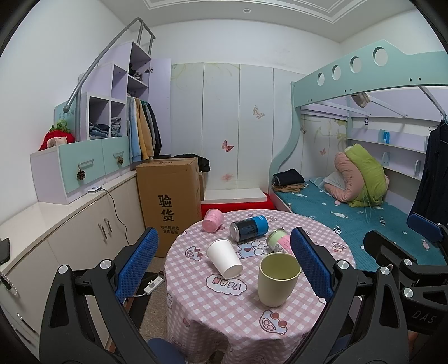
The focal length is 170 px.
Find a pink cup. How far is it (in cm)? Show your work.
Location: (212, 220)
Edges: (207, 232), (218, 209)
Size in the image = √((218 − 207)² + (232 − 209)²) = 25 px
Actual size ≈ 8.8 cm
Depth = focal length × actual size / size in the image = 170 × 8.8 / 25 = 59.8 cm
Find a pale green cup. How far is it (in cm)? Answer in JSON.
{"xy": [275, 280], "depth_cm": 24.1}
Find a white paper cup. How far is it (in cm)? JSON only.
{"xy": [224, 256], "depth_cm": 37.7}
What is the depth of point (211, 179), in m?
1.96
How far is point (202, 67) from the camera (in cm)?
161.8
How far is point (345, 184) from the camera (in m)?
1.40
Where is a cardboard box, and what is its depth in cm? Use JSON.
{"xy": [168, 201], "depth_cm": 123.2}
